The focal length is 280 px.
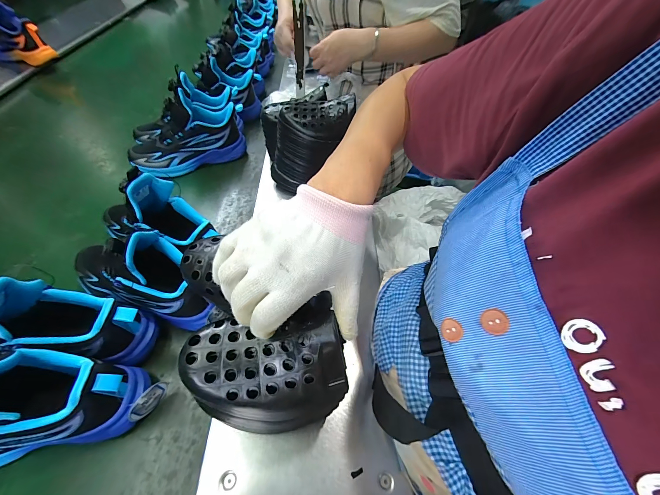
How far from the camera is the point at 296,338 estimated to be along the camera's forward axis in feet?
0.77

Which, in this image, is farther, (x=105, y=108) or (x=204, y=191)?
(x=105, y=108)

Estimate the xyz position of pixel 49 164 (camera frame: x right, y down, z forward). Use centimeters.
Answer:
(-93.5, -27.6, 92.9)

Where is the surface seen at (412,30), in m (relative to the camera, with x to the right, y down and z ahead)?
(0.174, -0.455, 0.586)

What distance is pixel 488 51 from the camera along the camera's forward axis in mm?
230

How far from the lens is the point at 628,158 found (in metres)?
0.14

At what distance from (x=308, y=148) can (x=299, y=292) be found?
377 millimetres

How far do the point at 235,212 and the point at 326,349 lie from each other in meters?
0.43

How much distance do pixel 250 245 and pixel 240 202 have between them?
0.43 meters

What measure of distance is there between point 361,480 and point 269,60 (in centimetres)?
126.9

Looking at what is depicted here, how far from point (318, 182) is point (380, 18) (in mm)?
623

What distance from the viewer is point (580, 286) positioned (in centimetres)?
15.7

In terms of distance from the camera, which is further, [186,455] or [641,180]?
[186,455]

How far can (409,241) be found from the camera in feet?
2.54

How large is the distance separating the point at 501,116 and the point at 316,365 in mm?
242

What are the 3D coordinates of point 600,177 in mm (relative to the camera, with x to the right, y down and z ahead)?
(147, -38, 152)

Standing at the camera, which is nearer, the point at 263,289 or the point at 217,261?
the point at 263,289

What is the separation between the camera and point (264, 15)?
1.24 metres

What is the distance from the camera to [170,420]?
355 mm

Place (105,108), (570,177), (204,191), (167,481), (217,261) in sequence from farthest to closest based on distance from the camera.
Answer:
1. (105,108)
2. (204,191)
3. (167,481)
4. (217,261)
5. (570,177)

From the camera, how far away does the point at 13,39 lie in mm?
911

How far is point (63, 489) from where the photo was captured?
0.31 meters

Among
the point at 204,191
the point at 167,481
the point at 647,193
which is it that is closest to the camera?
the point at 647,193
